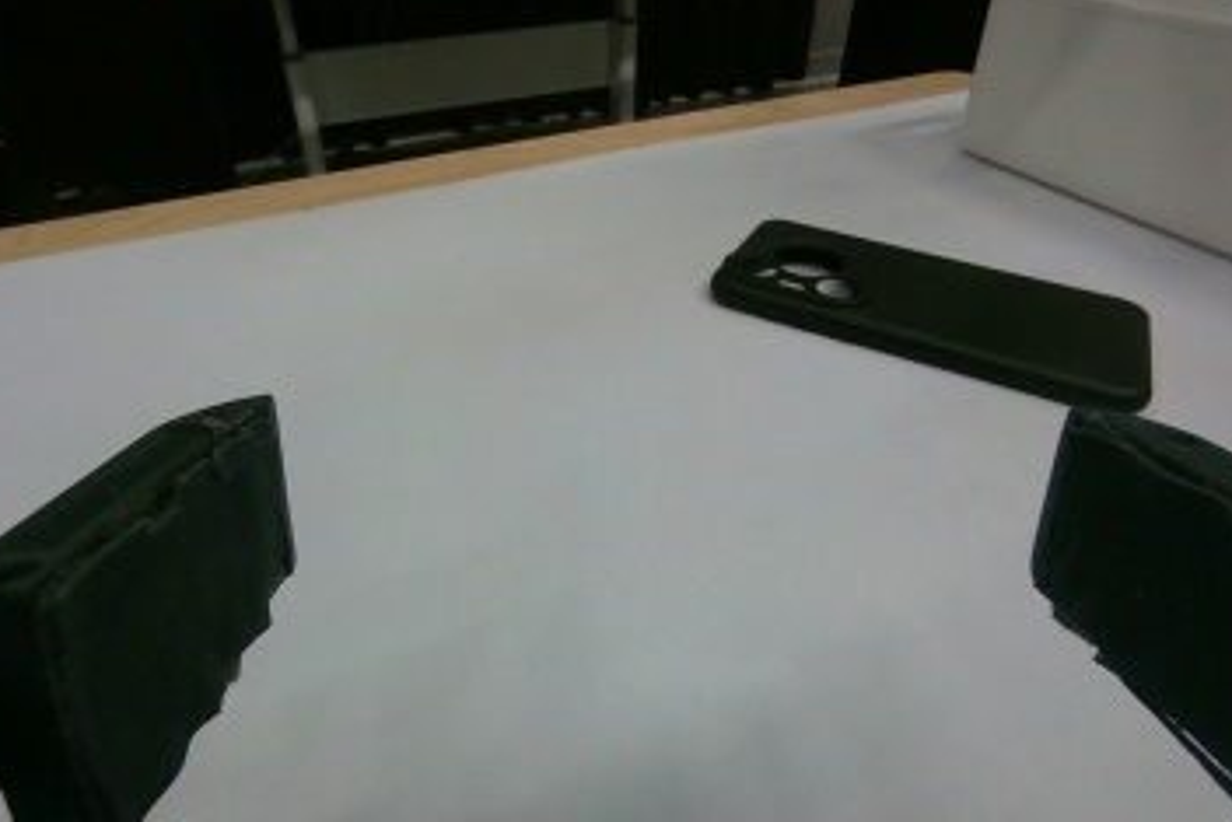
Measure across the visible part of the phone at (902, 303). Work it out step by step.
Physical span ≈ 16.0 cm
Edges: (727, 260), (1148, 365)
Span in pixels = sqrt((1148 - 727)^2 + (365 - 260)^2) = 434 px
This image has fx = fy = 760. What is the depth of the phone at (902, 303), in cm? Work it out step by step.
Distance from the camera = focal length * physical span / span in pixels = 760 * 16.0 / 434 = 28.0 cm
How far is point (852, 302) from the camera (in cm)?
29.9
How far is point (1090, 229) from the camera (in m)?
0.382
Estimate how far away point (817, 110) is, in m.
0.584
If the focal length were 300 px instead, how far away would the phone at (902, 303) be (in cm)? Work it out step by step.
Distance from the camera = focal length * physical span / span in pixels = 300 * 16.0 / 434 = 11.1 cm
